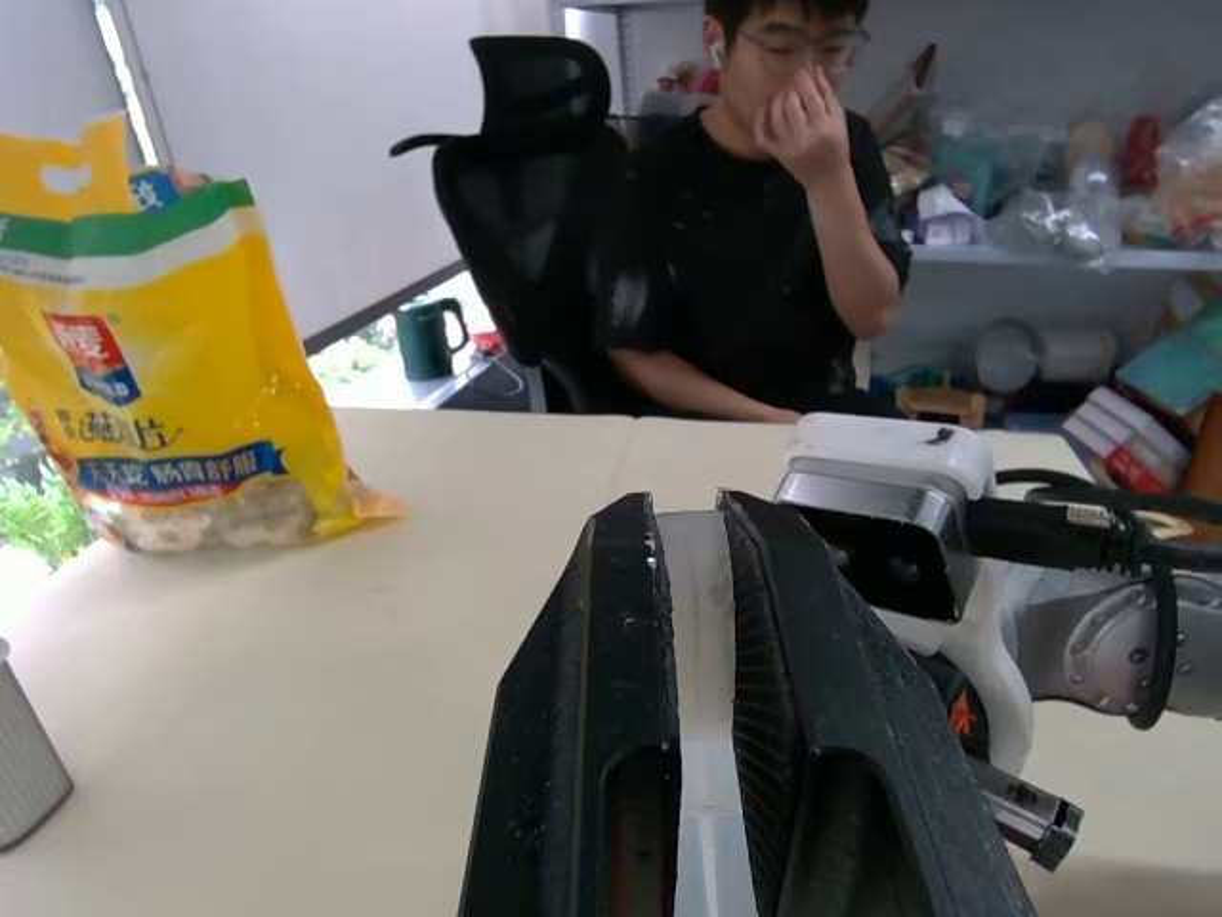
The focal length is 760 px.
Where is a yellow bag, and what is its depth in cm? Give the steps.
Position in the image: (155, 367)
Endpoints: (72, 143), (228, 545)
Size in pixels = √((228 - 72)² + (545 - 143)²) = 431 px
True size ≈ 26.3 cm
Distance from the camera = focal length · true size / size in pixels = 760 · 26.3 / 431 = 46.4 cm
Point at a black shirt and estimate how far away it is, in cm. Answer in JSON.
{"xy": [711, 268], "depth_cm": 97.8}
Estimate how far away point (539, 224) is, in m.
1.071
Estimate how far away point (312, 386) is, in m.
0.517
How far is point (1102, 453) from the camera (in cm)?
132.6
